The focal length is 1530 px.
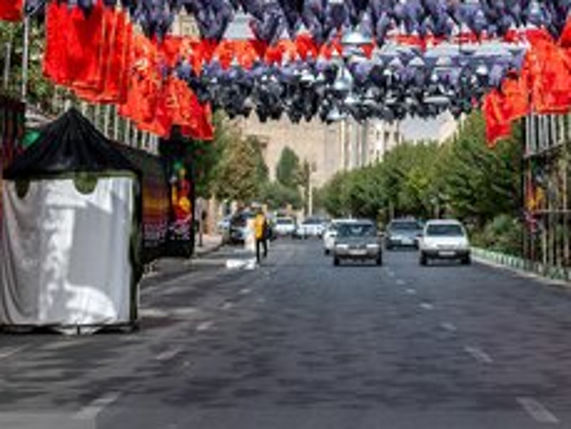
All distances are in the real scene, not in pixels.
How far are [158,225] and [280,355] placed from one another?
3796cm

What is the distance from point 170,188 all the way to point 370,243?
970cm

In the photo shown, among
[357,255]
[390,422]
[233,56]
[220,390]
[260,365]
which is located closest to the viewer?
[390,422]

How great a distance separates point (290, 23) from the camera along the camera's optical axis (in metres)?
34.1

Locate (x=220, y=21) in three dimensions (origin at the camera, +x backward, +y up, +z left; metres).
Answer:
(-35.90, 4.53, 1.52)

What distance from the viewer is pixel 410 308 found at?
31.3 m

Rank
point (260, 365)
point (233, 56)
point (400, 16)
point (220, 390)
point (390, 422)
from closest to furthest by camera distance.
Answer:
point (390, 422) < point (220, 390) < point (260, 365) < point (400, 16) < point (233, 56)

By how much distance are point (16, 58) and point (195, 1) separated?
1043 cm

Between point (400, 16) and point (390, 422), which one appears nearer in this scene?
point (390, 422)

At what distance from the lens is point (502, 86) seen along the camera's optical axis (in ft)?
180

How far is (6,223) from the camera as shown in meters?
24.4

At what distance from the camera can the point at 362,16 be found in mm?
37126

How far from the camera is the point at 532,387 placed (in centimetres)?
1618

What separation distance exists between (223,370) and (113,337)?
5857 mm

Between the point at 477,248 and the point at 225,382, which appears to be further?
the point at 477,248

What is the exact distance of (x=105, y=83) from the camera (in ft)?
110

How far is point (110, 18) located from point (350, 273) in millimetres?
20498

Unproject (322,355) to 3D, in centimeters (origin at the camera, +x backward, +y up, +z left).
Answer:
(-2021, -185, -49)

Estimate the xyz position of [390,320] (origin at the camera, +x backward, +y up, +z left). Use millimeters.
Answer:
(-27371, -1891, -1872)

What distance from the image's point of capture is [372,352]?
20575 mm

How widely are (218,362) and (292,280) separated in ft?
88.2

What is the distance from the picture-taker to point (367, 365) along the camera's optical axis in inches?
739

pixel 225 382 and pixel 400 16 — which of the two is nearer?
pixel 225 382
